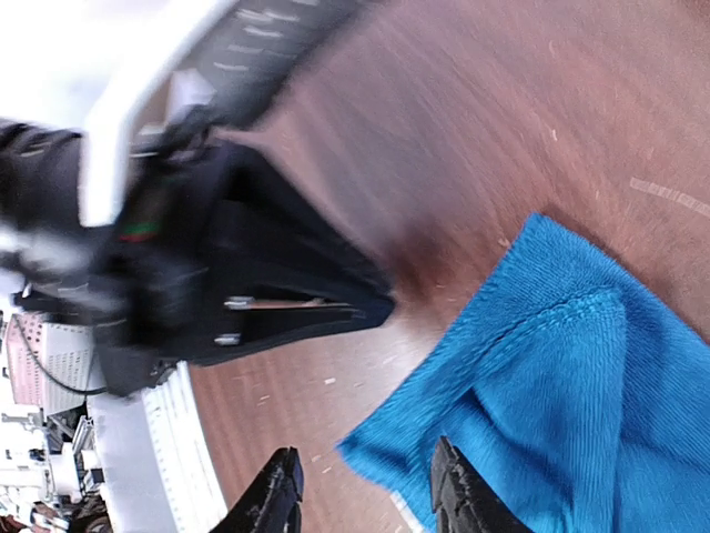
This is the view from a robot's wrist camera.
Looking at this photo, what's the depth of the spot at pixel (265, 263)? I need it in cm. -> about 10.2cm
Where along the depth axis is the spot at pixel (506, 386), counting from the camera? I need it in cm. -> about 12.0cm
how far away is the spot at pixel (641, 335) from the camera in this shot
I need it in cm. -> about 10.1cm
Which has the larger depth value, the spot at pixel (518, 259) or the spot at pixel (454, 197)? -> the spot at pixel (454, 197)
Where along the depth axis is the spot at pixel (383, 199), counting from the camera? I need it in cm. -> about 18.6cm
How far is the spot at pixel (419, 360) located from the spot at pixel (518, 259)? I need it in cm. -> about 6.2cm
What distance is there between the spot at pixel (454, 197) and the spot at pixel (506, 386)? I need it in cm. -> about 8.4cm
Estimate how far from the lens the spot at pixel (419, 360) is. I need it in cm. -> about 16.1cm
